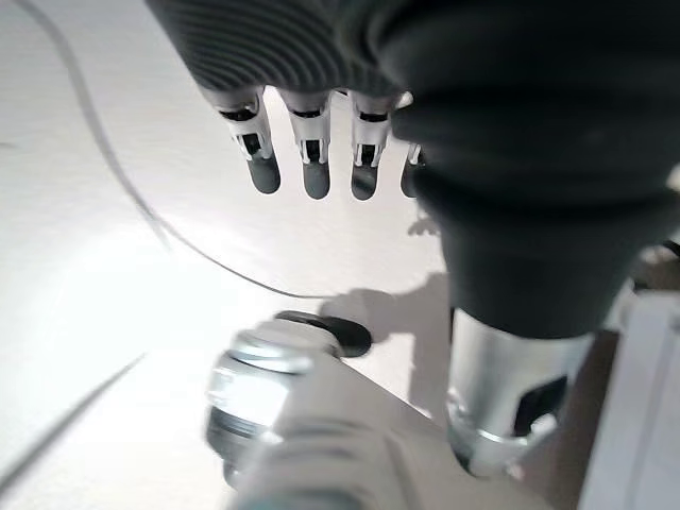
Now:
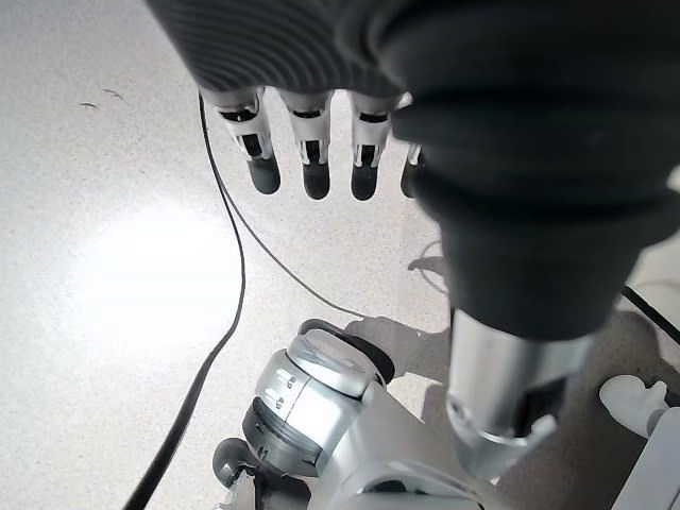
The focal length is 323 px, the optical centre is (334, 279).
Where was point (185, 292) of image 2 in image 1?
[139, 322]
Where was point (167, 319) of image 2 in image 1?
[129, 353]
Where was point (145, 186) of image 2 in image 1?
[63, 228]
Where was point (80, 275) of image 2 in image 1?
[27, 336]
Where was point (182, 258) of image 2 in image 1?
[125, 289]
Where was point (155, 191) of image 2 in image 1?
[76, 230]
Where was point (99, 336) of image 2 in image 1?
[67, 389]
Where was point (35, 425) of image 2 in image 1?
[34, 492]
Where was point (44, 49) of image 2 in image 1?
out of view
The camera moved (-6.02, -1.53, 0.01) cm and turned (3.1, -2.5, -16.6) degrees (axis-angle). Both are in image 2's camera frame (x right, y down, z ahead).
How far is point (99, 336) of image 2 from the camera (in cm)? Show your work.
Match in image 1: (67, 389)
Lens distortion: small
With the camera's turn undone = (67, 389) rotated by (-3.1, 2.5, 16.6) degrees = (65, 326)
Parallax in x = 65 - 99 = -34 px
Pixels from centre = 65 - 334 = -269 px
Depth = (focal length × move right - pixels from centre × move ahead) / parallax = (323 × (-6.02) - (-269) × 0.01) / (-34) = (-1944.46 - (-2.69)) / (-34) = -1941.77 / (-34) = 57.1 cm
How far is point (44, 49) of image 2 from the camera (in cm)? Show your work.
Match in image 1: out of view, so can't triangulate
Estimated depth ≈ 62.4 cm
